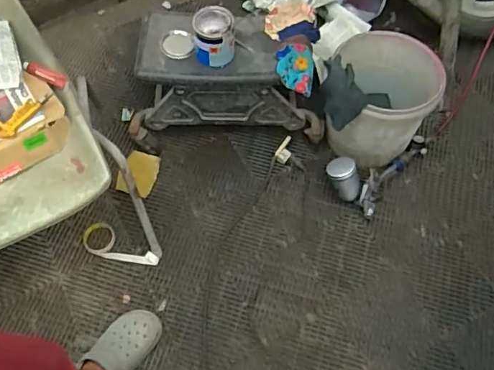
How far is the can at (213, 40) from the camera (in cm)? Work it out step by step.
Edge pixels: (214, 5), (214, 68)
Real size ≈ 16.3 cm
Size in pixels = 68 − 5 = 63 px
Focal length ≈ 510 px
Distance = focal length × real size / size in pixels = 510 × 16.3 / 63 = 132.0 cm
